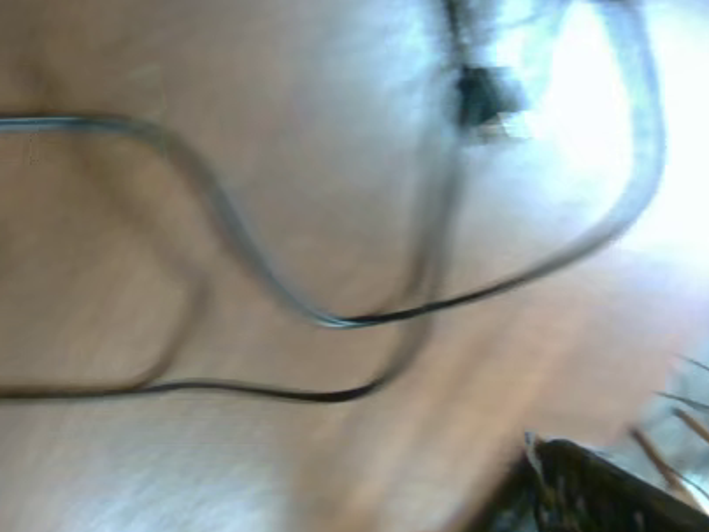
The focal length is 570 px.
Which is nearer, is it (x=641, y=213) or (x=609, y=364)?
(x=641, y=213)

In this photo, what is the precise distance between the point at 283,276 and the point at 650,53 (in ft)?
0.521

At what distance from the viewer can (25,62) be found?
0.140 meters

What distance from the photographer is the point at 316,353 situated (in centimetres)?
22.9

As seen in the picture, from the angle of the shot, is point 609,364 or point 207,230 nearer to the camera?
point 207,230

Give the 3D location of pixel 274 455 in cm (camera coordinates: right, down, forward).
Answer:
(-3.5, 8.2, 24.5)

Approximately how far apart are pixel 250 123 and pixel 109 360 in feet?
0.316

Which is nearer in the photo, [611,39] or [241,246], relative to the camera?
[241,246]

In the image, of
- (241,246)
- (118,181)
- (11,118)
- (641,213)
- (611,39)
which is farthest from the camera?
(641,213)

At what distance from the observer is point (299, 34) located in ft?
0.552

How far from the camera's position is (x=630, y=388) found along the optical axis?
327 mm

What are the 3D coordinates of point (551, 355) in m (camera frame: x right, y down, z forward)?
(0.091, 0.042, 0.287)

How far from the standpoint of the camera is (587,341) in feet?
0.961

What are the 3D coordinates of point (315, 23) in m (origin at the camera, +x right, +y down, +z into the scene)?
(-0.012, -0.073, 0.169)

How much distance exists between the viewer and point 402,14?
17.9 cm

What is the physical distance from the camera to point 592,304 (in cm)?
28.1

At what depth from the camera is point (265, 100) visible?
0.173 meters

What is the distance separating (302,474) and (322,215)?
12.7cm

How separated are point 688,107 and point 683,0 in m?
0.044

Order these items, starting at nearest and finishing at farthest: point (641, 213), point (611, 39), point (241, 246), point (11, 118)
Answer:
point (11, 118), point (241, 246), point (611, 39), point (641, 213)

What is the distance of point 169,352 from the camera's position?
200 millimetres

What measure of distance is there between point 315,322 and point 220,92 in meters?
0.095

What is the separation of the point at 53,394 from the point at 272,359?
81 millimetres
